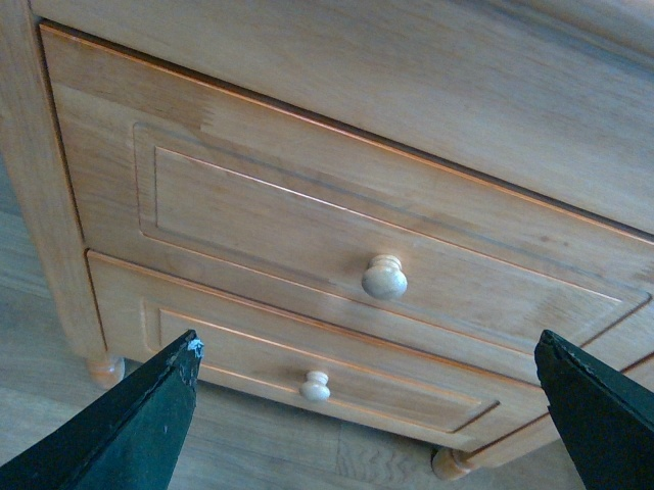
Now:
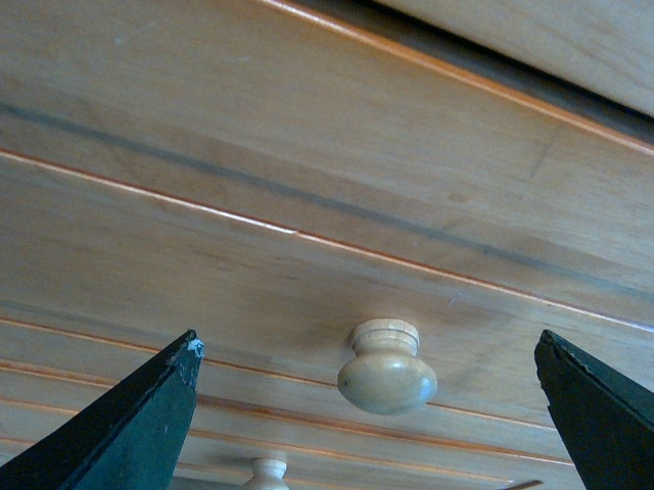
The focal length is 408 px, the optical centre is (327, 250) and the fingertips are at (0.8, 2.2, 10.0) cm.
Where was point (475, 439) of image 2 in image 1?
[442, 352]
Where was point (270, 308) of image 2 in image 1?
[331, 248]
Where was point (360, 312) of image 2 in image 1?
[373, 251]
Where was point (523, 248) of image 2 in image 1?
[439, 218]
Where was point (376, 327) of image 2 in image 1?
[380, 257]
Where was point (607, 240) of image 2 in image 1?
[471, 214]
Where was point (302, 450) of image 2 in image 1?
[336, 362]
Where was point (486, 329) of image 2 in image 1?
[433, 262]
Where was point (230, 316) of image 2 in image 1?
[311, 252]
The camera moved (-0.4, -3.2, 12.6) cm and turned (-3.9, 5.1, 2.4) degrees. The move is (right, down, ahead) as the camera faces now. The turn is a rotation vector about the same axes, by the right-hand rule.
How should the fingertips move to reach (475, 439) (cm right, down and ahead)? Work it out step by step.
Same point in image 1: (442, 352)
Lens distortion: small
With the camera's turn undone = (442, 352) rotated by (3.9, -5.1, -2.4) degrees = (406, 317)
Parallax in y = 317 − 439 = -122 px
Pixels from centre = 317 − 250 = 67 px
Depth = (focal length × move down − pixels from centre × move ahead) / parallax = (408 × (-3.2) − 67 × 12.6) / (-122) = (-1305.6 − 844.2) / (-122) = -2149.8 / (-122) = 17.6 cm
Right of the camera = (x − centre x) × depth / focal length = (475 − 327) × 17.6 / 408 = 6.4 cm
Down from the camera = (y − centre y) × depth / focal length = (439 − 250) × 17.6 / 408 = 8.2 cm
Offset = (right, down, depth) − fingertips = (6.4, 8.2, 17.6) − (0.8, 2.2, 10.0) = (5.6, 6.0, 7.6) cm
Would the fingertips close on that exact spot? no
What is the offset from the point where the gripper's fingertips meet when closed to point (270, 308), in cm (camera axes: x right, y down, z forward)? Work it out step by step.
Same point in image 1: (331, 248)
Lens distortion: small
With the camera's turn undone = (331, 248) rotated by (3.9, -5.1, -2.4) degrees = (294, 221)
Parallax in y = 221 − 308 = -87 px
Pixels from centre = 221 − 250 = -29 px
Depth = (focal length × move down − pixels from centre × move ahead) / parallax = (408 × (-3.2) − (-29) × 12.6) / (-87) = (-1305.6 − (-365.4)) / (-87) = -940.2 / (-87) = 10.8 cm
Right of the camera = (x − centre x) × depth / focal length = (270 − 327) × 10.8 / 408 = -1.5 cm
Down from the camera = (y − centre y) × depth / focal length = (308 − 250) × 10.8 / 408 = 1.5 cm
Offset = (right, down, depth) − fingertips = (-1.5, 1.5, 10.8) − (0.8, 2.2, 10.0) = (-2.3, -0.7, 0.8) cm
Would the fingertips close on that exact spot? maybe
